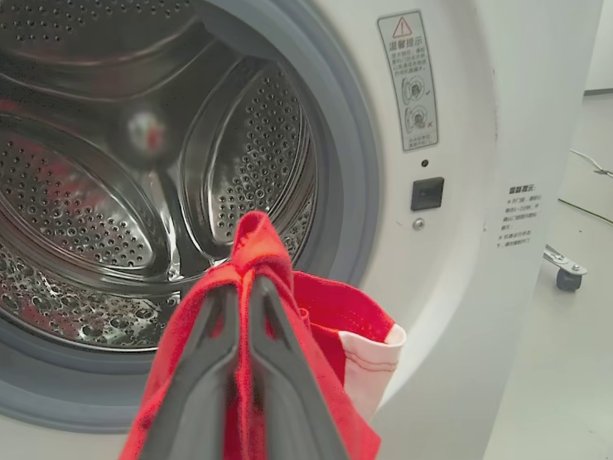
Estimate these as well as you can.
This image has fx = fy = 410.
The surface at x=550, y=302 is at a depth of 94.1 centimetres.
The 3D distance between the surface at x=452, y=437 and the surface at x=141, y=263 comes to 47.9 centimetres.
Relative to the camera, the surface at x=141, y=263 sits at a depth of 60.9 centimetres.
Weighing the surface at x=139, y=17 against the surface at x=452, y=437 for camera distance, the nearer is the surface at x=452, y=437.
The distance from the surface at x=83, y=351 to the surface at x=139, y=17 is 37.5 centimetres.
